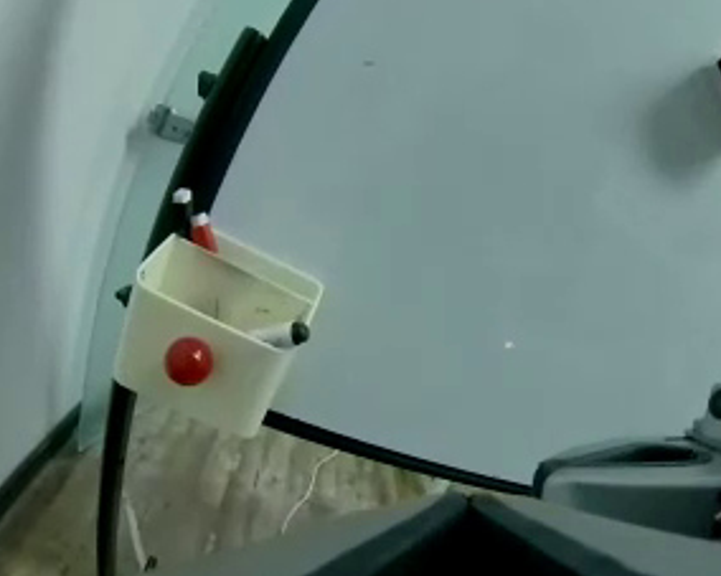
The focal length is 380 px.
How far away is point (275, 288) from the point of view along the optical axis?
11.72 inches

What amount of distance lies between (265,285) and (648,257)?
38.5 cm

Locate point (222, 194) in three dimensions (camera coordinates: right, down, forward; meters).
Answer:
(-0.120, -0.080, 0.331)

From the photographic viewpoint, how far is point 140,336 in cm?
25.1

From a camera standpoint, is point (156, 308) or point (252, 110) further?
point (252, 110)

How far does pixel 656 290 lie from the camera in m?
0.348

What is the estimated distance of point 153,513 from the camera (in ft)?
3.422

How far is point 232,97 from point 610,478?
0.358 m

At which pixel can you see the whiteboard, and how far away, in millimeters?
(542, 166), 320 millimeters

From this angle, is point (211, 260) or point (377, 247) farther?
point (377, 247)

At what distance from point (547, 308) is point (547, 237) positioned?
0.243 feet

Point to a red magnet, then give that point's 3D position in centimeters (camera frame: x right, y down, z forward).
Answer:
(189, 366), at (-10.7, 4.7, 23.6)

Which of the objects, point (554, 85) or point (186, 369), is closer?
point (186, 369)

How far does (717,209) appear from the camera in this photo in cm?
32.3

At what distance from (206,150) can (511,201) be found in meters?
0.267

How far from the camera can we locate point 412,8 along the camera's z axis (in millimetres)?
290

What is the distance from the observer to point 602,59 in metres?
0.292

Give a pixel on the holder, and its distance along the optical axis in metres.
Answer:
(227, 333), 0.251 metres

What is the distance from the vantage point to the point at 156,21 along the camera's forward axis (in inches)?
28.62

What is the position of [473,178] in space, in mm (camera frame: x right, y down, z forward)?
(97, -99, 325)
